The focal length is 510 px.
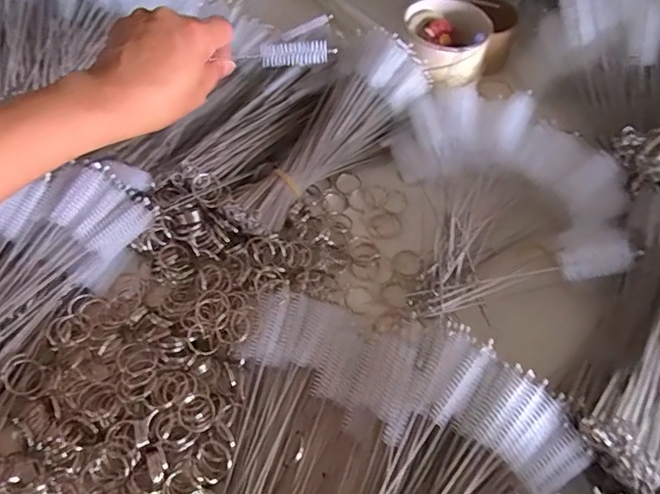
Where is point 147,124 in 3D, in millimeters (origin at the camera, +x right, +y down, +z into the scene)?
(-126, -85, 350)

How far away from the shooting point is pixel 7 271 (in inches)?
15.19

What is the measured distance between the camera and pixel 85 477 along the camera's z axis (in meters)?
0.333

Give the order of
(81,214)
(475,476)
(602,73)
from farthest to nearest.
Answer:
(602,73) → (81,214) → (475,476)

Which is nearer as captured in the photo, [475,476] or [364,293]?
[475,476]

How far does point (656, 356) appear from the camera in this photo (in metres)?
0.329

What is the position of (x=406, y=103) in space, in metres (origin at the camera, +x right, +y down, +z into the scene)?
(0.067, -0.125, 0.441)

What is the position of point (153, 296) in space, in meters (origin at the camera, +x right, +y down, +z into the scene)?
(-0.144, 0.040, 0.413)

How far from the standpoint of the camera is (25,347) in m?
0.376

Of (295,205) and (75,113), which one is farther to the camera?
(295,205)

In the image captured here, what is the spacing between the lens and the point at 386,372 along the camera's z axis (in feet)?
1.119

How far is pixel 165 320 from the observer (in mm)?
388

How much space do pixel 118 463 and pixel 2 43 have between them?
416 mm

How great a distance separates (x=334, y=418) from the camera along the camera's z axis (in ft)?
1.147

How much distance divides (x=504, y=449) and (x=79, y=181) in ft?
1.197

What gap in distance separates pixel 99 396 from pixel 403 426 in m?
0.214

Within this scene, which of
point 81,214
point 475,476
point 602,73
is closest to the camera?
point 475,476

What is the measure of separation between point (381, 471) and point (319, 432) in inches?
1.97

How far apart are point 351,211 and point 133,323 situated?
0.202m

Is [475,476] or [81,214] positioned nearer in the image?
[475,476]

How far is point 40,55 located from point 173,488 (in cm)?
41.6

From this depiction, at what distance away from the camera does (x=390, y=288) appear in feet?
1.371

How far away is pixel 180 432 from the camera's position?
1.148ft
